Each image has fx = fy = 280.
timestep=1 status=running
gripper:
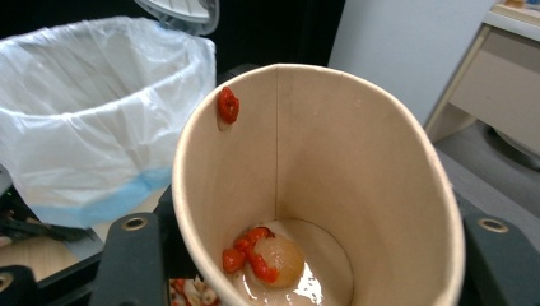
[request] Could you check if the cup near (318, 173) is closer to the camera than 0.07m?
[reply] no
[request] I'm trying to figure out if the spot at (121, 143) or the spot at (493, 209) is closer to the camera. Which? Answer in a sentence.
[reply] The closer one is the spot at (121, 143).
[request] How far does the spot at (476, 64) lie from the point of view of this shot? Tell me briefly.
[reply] About 1.154m from the camera.
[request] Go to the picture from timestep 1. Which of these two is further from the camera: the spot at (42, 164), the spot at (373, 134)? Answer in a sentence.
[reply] That's the spot at (42, 164).
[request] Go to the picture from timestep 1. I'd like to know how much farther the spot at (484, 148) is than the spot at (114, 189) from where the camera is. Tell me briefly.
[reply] About 1.287m.
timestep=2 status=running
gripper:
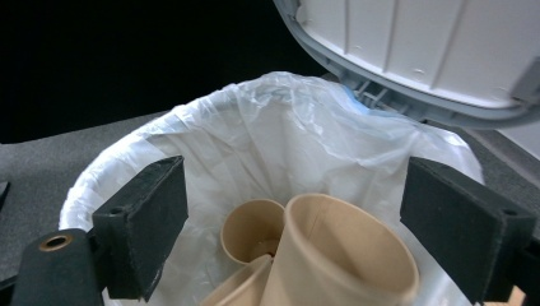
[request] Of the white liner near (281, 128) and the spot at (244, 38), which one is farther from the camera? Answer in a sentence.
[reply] The spot at (244, 38) is the farther one.
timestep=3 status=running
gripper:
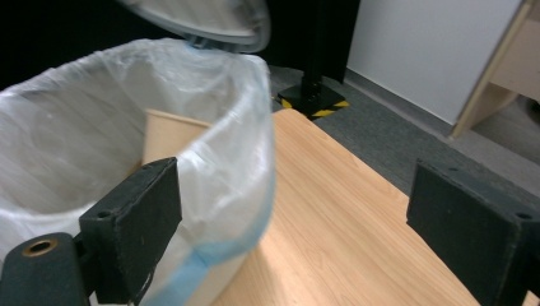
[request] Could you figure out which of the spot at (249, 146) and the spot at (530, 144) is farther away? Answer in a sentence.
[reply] That would be the spot at (530, 144).
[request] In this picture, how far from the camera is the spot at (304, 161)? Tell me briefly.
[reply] Looks like 0.499m.
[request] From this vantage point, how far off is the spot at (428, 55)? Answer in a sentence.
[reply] I'd say 1.319m.
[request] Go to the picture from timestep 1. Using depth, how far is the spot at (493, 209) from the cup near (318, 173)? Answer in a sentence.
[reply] That's roughly 1.500m.
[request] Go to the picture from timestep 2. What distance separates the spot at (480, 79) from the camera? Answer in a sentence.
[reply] I'd say 0.141m.
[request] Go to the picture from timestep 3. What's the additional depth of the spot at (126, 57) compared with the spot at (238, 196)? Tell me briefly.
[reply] 0.097m behind.
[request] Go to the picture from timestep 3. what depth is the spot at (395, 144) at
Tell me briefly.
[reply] Approximately 1.384m.
